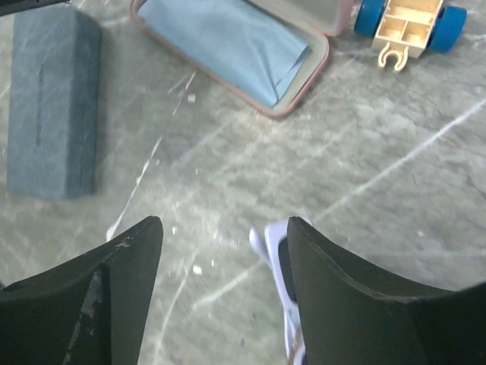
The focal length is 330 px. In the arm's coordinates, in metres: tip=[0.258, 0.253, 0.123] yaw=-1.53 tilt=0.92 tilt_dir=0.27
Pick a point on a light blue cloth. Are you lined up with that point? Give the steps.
Light blue cloth: pixel (225, 33)
Where the gripper would land if it went straight down: (270, 207)
Offset right in the picture ≈ -0.032 m
Offset up in the picture ≈ 0.135 m
Picture right, in the arm's axes = (cos(yaw), sin(yaw)) = (cos(-1.53), sin(-1.53)) = (0.041, -0.999)
Picture up, in the arm's axes = (-sin(yaw), cos(yaw)) = (0.999, 0.041)
Move = offset right × picture right + offset up × picture up = -0.032 × (0.041, -0.999) + 0.135 × (0.999, 0.041) = (0.134, 0.038) m
Target = tip + move = (0.258, 0.253) + (0.134, 0.038) = (0.392, 0.291) m
Length of the move = √(0.134² + 0.038²) = 0.139 m
Lined up (within 0.02 m)? 0.139 ≥ 0.02, so no
